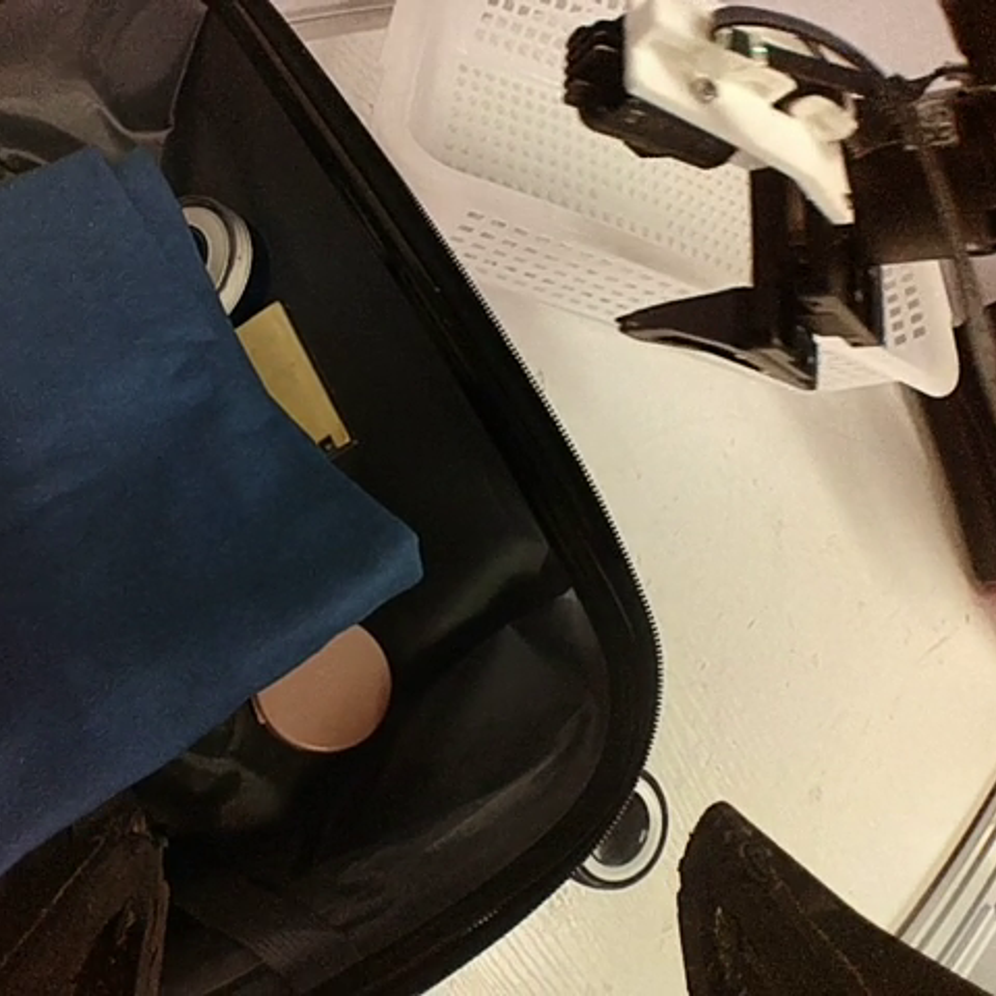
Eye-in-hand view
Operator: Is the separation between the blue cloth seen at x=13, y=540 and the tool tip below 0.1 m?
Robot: no
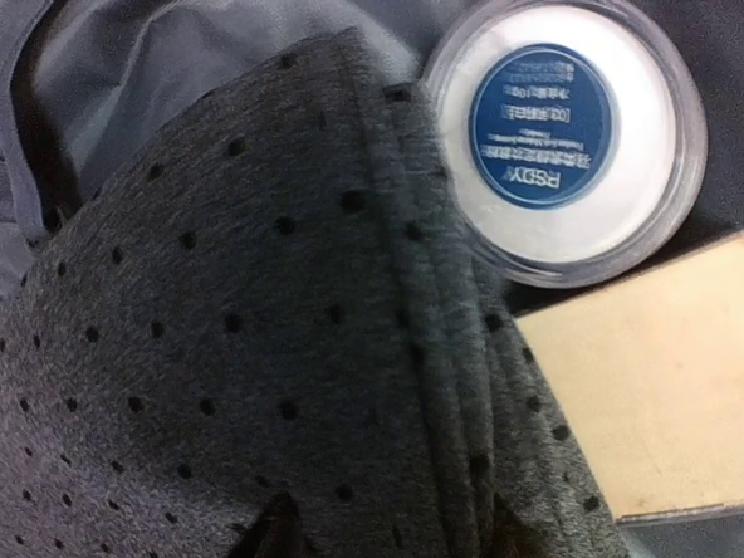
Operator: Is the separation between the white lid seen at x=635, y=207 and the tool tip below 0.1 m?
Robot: yes
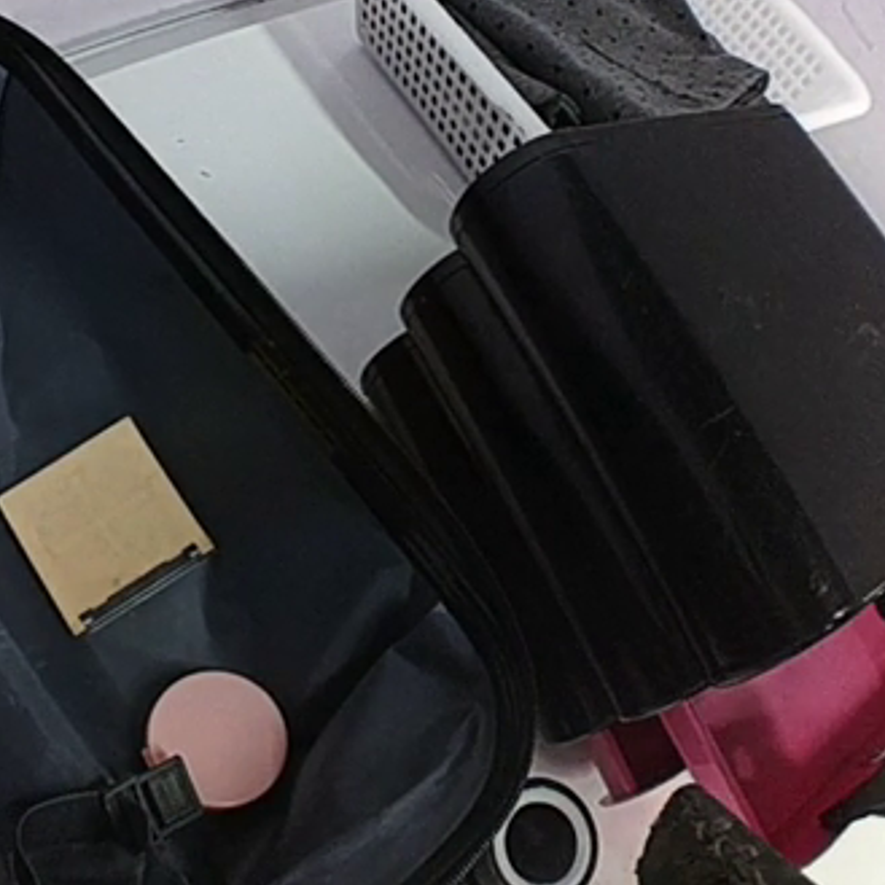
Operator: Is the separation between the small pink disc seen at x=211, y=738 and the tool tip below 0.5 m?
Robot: yes
